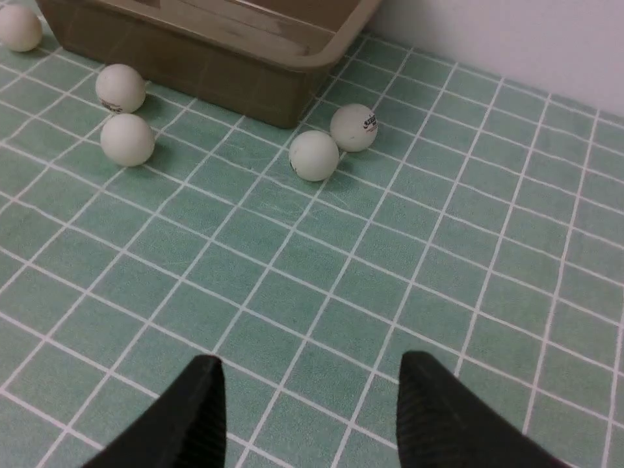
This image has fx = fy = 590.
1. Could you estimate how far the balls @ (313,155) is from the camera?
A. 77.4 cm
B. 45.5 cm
B
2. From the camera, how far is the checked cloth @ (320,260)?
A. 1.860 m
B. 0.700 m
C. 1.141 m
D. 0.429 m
D
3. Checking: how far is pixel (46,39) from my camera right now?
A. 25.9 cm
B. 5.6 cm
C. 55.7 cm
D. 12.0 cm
C
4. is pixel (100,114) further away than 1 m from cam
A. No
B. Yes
A
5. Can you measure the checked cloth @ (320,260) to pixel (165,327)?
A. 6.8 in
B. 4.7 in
B
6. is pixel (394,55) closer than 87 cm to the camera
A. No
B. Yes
B
